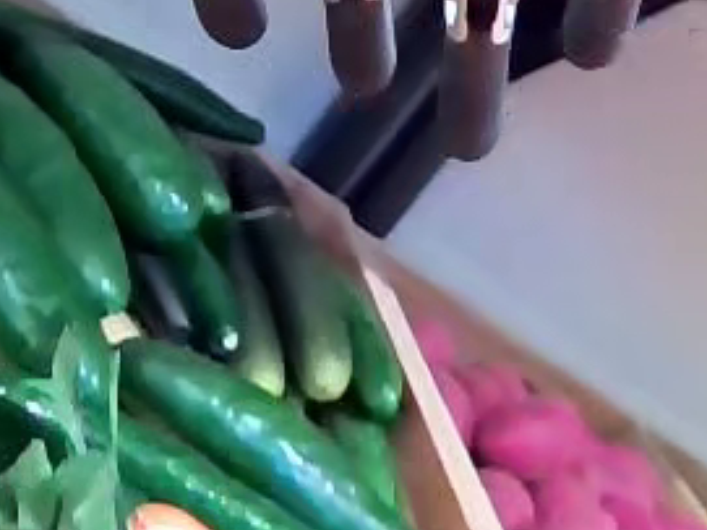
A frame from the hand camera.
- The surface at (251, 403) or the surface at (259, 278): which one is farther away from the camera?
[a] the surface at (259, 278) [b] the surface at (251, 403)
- [a] the surface at (259, 278)
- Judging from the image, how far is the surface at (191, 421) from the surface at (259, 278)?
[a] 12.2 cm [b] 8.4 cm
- [a] 12.2 cm
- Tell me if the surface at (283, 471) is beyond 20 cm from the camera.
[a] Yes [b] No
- [a] Yes
